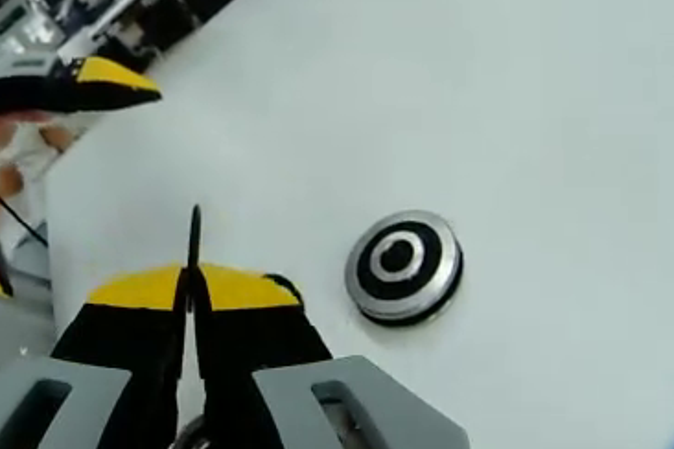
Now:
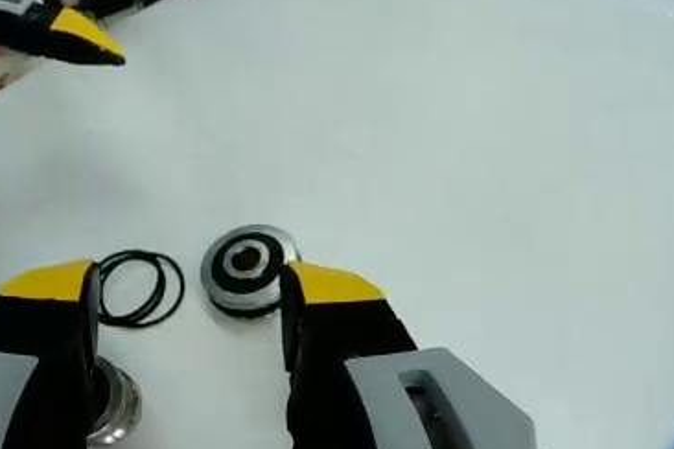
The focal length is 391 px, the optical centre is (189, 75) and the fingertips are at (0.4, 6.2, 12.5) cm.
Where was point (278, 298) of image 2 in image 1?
[440, 297]
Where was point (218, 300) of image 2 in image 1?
[369, 311]
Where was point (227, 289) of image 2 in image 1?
[378, 297]
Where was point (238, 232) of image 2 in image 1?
[382, 225]
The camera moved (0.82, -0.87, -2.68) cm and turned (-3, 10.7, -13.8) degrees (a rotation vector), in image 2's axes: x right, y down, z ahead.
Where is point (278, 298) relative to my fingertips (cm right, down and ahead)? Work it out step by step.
In image 1: (440, 297)
Lens distortion: too large to triangulate
Depth ≈ 13.2 cm
Right of the camera ≈ 3.4 cm
Down from the camera ≈ 8.7 cm
From the fingertips = (right, down, depth) - fingertips = (3.4, 8.7, 13.2) - (0.4, 6.2, 12.5) = (3.0, 2.5, 0.7) cm
Between the fingers? no
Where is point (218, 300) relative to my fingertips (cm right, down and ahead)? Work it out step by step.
In image 1: (369, 311)
Lens distortion: too large to triangulate
Depth ≈ 13.9 cm
Right of the camera ≈ 1.1 cm
Down from the camera ≈ 9.1 cm
From the fingertips = (right, down, depth) - fingertips = (1.1, 9.1, 13.9) - (0.4, 6.2, 12.5) = (0.7, 2.9, 1.4) cm
Between the fingers? no
